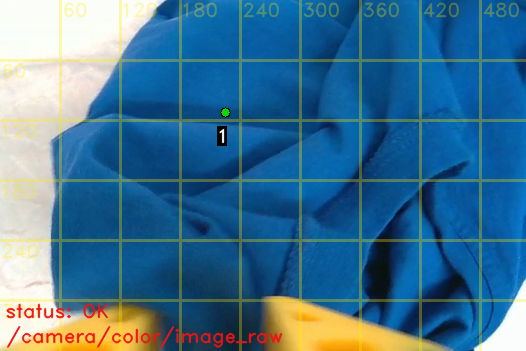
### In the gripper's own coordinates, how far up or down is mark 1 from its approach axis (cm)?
It's 1.3 cm up.

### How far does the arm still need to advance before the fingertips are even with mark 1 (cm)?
Estimated 12.2 cm.

